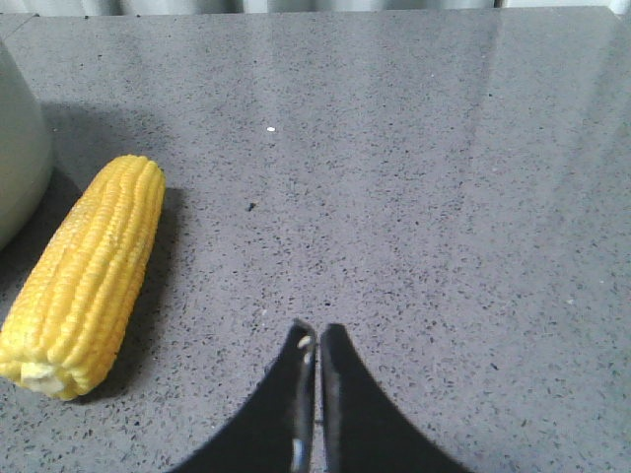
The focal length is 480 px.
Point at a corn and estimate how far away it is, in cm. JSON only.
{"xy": [90, 277], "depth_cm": 23.2}
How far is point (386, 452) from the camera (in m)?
0.07
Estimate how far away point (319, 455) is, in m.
0.09
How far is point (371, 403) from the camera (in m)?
0.08
